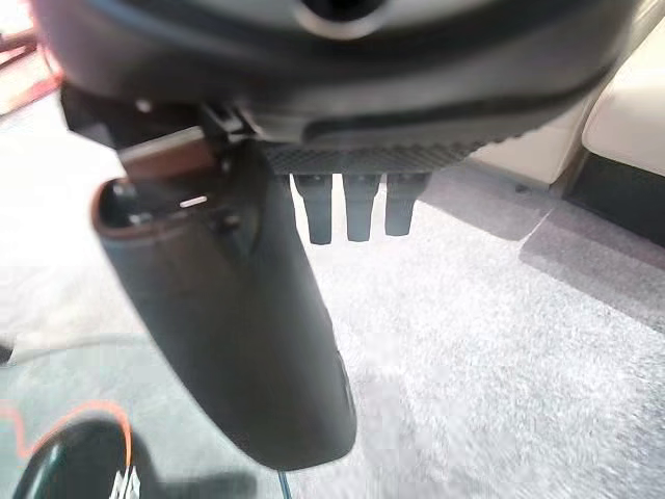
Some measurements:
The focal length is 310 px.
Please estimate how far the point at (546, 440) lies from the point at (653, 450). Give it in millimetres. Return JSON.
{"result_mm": 135}
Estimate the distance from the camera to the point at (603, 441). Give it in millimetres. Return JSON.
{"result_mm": 449}
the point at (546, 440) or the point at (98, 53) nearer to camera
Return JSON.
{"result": "point at (98, 53)"}
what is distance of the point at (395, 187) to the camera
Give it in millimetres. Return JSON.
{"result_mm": 110}
